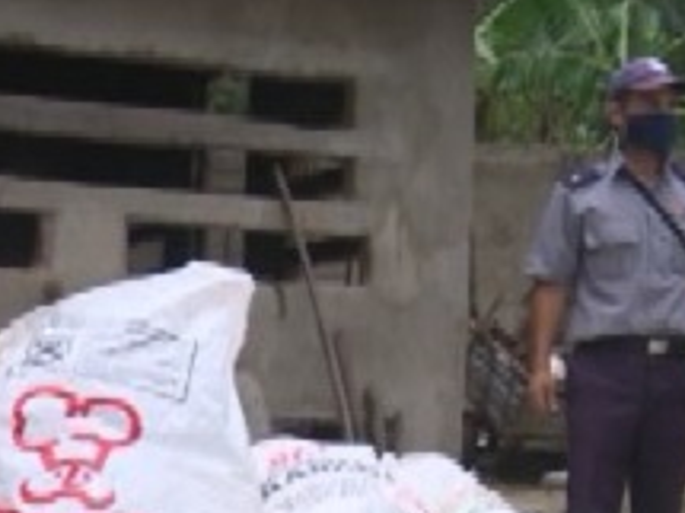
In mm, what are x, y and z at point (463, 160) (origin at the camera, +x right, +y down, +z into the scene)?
(368, -290, 6959)

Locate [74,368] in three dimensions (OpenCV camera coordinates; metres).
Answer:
(-0.33, 0.14, 2.83)

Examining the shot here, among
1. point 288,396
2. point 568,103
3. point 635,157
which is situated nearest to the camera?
point 635,157

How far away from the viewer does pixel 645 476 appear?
5272mm

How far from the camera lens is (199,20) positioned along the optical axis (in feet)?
21.1

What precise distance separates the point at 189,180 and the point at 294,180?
0.49 meters

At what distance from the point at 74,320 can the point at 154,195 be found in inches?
138

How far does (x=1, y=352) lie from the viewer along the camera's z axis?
10.3 ft

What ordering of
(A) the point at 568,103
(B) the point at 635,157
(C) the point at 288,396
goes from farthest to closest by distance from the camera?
(A) the point at 568,103
(C) the point at 288,396
(B) the point at 635,157

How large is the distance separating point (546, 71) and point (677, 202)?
39.4 feet

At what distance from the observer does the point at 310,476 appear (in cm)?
354

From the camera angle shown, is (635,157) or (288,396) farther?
(288,396)

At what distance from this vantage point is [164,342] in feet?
9.50

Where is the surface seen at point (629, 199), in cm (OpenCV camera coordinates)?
(67, -13, 533)

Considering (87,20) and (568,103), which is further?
(568,103)

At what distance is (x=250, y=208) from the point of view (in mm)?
6598

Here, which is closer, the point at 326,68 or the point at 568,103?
the point at 326,68

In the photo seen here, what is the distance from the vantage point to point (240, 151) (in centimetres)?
667

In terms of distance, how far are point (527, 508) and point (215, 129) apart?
11.7ft

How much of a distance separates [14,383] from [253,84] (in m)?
4.50

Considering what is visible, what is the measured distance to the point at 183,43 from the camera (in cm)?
642

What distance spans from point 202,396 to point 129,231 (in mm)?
3706

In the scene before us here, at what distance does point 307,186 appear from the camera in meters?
7.32
